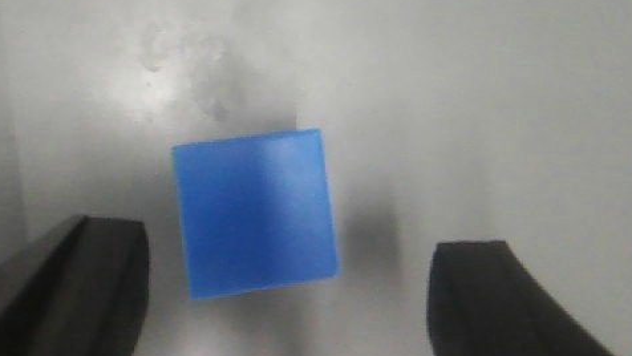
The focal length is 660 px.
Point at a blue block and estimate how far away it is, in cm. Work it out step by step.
Location: (255, 201)
Edge pixels: (245, 137), (265, 288)
Apparent size = sqrt((265 - 245)^2 + (288 - 137)^2) = 152 px
Real size ≈ 3.5 cm
Distance from the camera = focal length * real size / apparent size = 660 * 3.5 / 152 = 15.2 cm
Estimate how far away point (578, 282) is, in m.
0.210
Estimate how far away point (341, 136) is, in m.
0.194
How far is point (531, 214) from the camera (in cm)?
20.6
